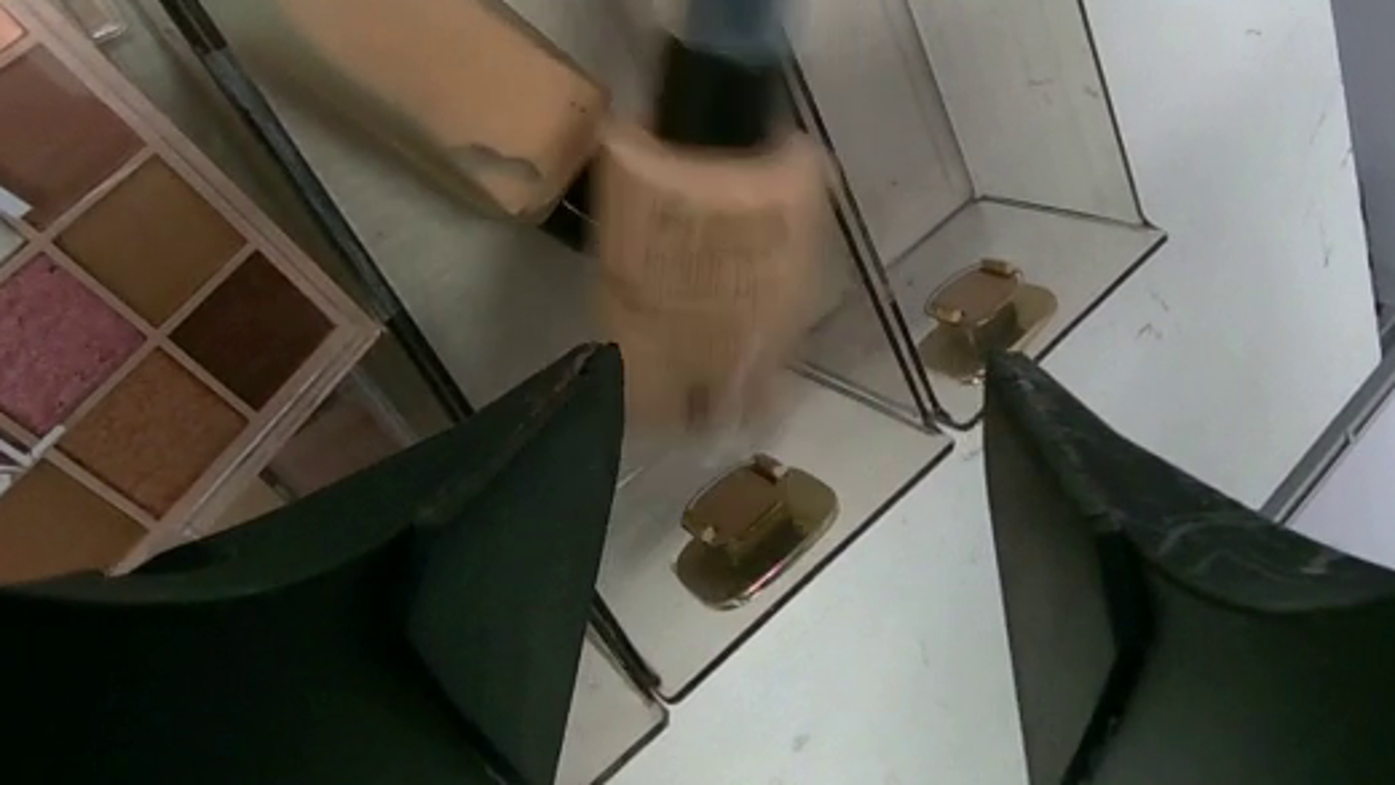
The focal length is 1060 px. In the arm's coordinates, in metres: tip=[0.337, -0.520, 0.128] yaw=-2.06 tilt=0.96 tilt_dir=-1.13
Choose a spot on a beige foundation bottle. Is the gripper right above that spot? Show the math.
Beige foundation bottle: pixel (710, 199)
Where the gripper would land: (612, 303)
Gap right in the image ≈ 0.007 m
Gap up in the image ≈ 0.021 m
Image right, in the arm's axes = (cos(yaw), sin(yaw)) = (cos(-2.06), sin(-2.06)) = (-0.470, -0.883)
Image up, in the arm's axes = (-sin(yaw), cos(yaw)) = (0.883, -0.470)
Move = gap right × image right + gap up × image up = 0.007 × (-0.470, -0.883) + 0.021 × (0.883, -0.470) = (0.015, -0.016) m
New position = tip + move = (0.337, -0.520) + (0.015, -0.016) = (0.352, -0.536) m
Distance to move = √(0.015² + (-0.016)²) = 0.022 m
Lined up (within 0.02 m)? 0.022 ≥ 0.02, so no
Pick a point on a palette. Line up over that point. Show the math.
Palette: pixel (175, 336)
Where the gripper would land: (612, 303)
Gap right in the image ≈ -0.069 m
Gap up in the image ≈ 0.005 m (as if seen from straight overhead; perspective puts the point's pixel below the landing spot)
Image right, in the arm's axes = (cos(yaw), sin(yaw)) = (cos(-2.06), sin(-2.06)) = (-0.470, -0.883)
Image up, in the arm's axes = (-sin(yaw), cos(yaw)) = (0.883, -0.470)
Move = gap right × image right + gap up × image up = -0.069 × (-0.470, -0.883) + 0.005 × (0.883, -0.470) = (0.037, 0.059) m
New position = tip + move = (0.337, -0.520) + (0.037, 0.059) = (0.374, -0.461) m
Distance to move = √(0.037² + 0.059²) = 0.070 m
Lined up before moving (within 0.02 m)? 0.070 ≥ 0.02, so no
